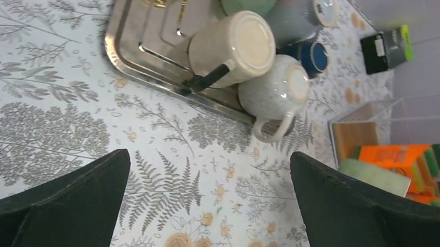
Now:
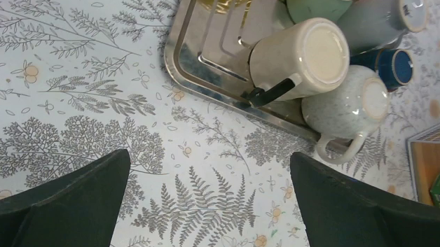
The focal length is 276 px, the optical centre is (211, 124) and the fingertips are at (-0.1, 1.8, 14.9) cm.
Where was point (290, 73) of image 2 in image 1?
[225, 60]
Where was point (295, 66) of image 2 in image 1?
[229, 53]
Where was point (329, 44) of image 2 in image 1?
[257, 33]
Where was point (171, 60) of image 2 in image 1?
[112, 48]
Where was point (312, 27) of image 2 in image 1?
[242, 19]
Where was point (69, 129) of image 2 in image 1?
[5, 116]
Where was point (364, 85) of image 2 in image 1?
[289, 71]
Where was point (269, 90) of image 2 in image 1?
[207, 76]
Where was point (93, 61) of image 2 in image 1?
[29, 48]
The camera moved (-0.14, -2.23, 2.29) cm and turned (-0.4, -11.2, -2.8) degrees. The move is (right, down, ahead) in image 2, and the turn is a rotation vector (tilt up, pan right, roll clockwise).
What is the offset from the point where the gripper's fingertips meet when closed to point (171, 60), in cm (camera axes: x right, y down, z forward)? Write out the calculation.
Match in image 1: (112, 48)
Lens distortion: small
Without the rotation = (112, 48) rotated by (0.4, 11.2, 2.8) degrees = (173, 46)
Parallax in y = 46 - 60 = -14 px
Pixels from centre = 46 - 124 = -78 px
Depth = (focal length · move down - pixels from centre · move ahead) / parallax = (276 · (-2.23) - (-78) · 2.29) / (-14) = (-615.48 - (-178.62)) / (-14) = -436.86 / (-14) = 31.2 cm
Right of the camera = (x - centre x) · depth / focal length = (171 - 211) · 31.2 / 276 = -4.5 cm
Down from the camera = (y - centre y) · depth / focal length = (60 - 124) · 31.2 / 276 = -7.2 cm
From the fingertips = (right, down, depth) - fingertips = (-4.5, -7.2, 31.2) - (-0.1, 1.8, 14.9) = (-4.4, -9.0, 16.3) cm
Would the fingertips close on that exact spot? no
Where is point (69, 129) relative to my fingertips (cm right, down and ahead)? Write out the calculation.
Match in image 1: (5, 116)
Lens distortion: small
Without the rotation = (5, 116) rotated by (0.4, 11.2, 2.8) degrees = (80, 107)
Parallax in y = 107 - 129 = -22 px
Pixels from centre = 107 - 124 = -17 px
Depth = (focal length · move down - pixels from centre · move ahead) / parallax = (276 · (-2.23) - (-17) · 2.29) / (-22) = (-615.48 - (-38.93)) / (-22) = -576.55 / (-22) = 26.2 cm
Right of the camera ≈ -13.7 cm
Down from the camera ≈ 0.5 cm
From the fingertips = (right, down, depth) - fingertips = (-13.7, 0.5, 26.2) - (-0.1, 1.8, 14.9) = (-13.6, -1.3, 11.3) cm
Would the fingertips close on that exact spot? no
